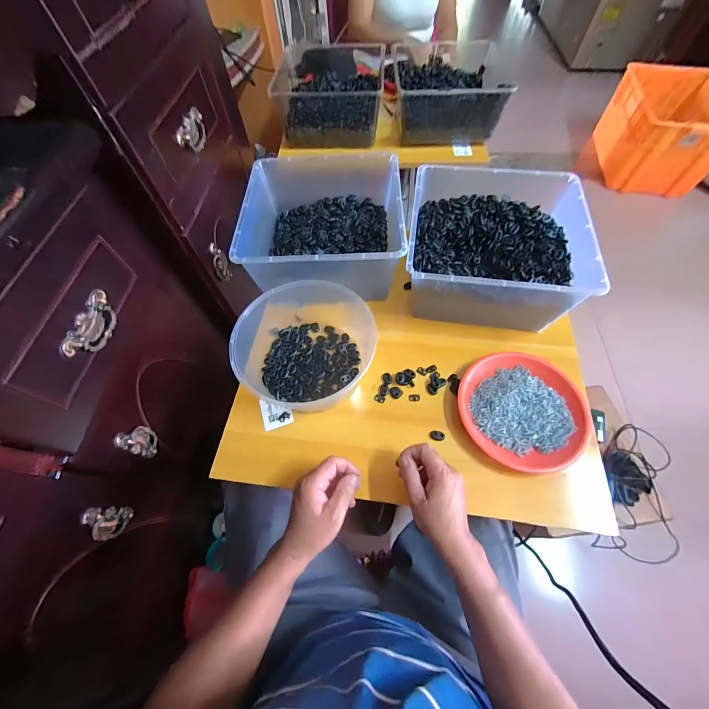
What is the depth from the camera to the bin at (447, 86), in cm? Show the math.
Edge pixels: (396, 87), (516, 87)
True size across the line of sight ≈ 35.3 cm
Size in the image = 516 - 396 = 120 px
Focal length ≈ 310 px
Distance from the camera = focal length × true size / size in the image = 310 × 35.3 / 120 = 91.2 cm
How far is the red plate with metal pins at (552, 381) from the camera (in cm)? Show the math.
Edge pixels: (458, 413), (589, 413)
True size across the line of sight ≈ 20.7 cm
Size in the image = 589 - 458 = 131 px
Distance from the camera = focal length × true size / size in the image = 310 × 20.7 / 131 = 49.0 cm
